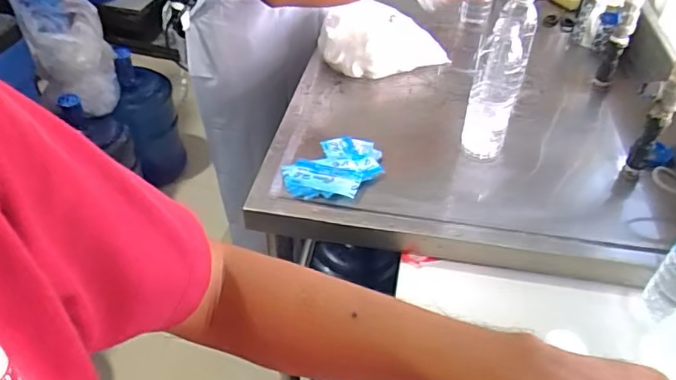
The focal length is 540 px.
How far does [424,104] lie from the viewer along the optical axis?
89.6 cm

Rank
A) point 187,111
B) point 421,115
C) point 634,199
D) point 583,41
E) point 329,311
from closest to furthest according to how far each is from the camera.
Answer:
point 329,311 < point 634,199 < point 421,115 < point 583,41 < point 187,111

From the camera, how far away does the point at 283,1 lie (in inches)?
32.74

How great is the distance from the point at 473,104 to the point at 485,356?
1.752 ft

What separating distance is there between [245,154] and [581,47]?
0.719 meters

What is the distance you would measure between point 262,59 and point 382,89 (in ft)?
0.841

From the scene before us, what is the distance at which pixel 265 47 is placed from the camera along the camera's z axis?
101.4 cm

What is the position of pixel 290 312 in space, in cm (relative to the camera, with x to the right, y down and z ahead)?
(-2.9, 7.7, 34.1)

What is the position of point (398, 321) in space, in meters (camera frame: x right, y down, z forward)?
(0.036, 0.078, 0.320)

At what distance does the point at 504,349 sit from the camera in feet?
0.956

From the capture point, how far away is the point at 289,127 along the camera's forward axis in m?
0.818

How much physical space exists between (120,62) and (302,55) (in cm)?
88.2

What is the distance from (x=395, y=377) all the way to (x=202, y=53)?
2.885 feet

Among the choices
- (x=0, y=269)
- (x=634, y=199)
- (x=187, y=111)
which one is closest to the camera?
(x=0, y=269)

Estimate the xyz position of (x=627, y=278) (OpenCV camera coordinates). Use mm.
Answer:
(360, 110, 646)

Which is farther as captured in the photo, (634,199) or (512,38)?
(634,199)

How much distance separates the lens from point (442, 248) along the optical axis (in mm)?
677

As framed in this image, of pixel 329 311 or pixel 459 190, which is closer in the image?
pixel 329 311

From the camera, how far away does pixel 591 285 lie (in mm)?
660

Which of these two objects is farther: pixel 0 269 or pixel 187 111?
pixel 187 111

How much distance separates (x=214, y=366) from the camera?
1617 millimetres

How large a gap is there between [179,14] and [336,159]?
491 millimetres

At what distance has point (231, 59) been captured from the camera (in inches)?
41.44
